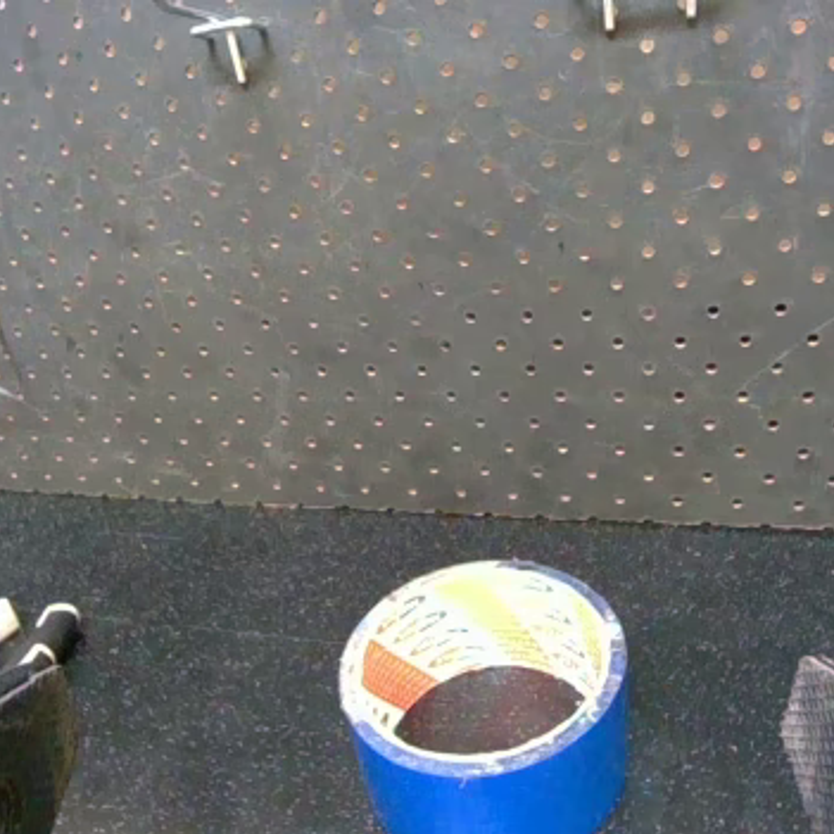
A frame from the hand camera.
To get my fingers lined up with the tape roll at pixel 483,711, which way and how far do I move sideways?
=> right by 10 millimeters
